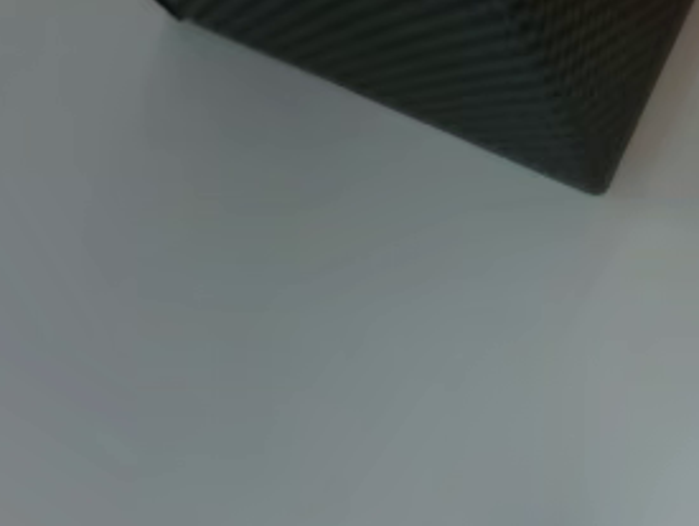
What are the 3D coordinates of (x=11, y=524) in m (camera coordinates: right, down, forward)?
(-0.048, 0.037, 0.224)

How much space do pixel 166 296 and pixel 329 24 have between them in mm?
60

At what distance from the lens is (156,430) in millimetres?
221

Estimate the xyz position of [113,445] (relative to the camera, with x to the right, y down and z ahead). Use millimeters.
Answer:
(-33, 26, 222)

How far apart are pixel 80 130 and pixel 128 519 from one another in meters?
0.058

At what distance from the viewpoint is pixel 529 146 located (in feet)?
0.646

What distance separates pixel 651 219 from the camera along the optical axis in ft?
0.686

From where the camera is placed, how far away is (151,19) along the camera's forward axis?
0.232 meters

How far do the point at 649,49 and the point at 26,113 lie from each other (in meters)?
0.094

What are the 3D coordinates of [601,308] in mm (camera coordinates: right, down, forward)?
(34, 6, 209)

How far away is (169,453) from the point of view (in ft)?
0.722

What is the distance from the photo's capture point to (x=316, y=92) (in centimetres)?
22.4

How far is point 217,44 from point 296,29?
3.8 centimetres

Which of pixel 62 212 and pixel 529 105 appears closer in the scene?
pixel 529 105

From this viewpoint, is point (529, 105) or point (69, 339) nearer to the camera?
point (529, 105)

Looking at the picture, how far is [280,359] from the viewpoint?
0.218 meters

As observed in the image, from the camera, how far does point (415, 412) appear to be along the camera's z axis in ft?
0.697

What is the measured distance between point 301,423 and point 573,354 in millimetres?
39

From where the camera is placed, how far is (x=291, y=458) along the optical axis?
21.6 centimetres
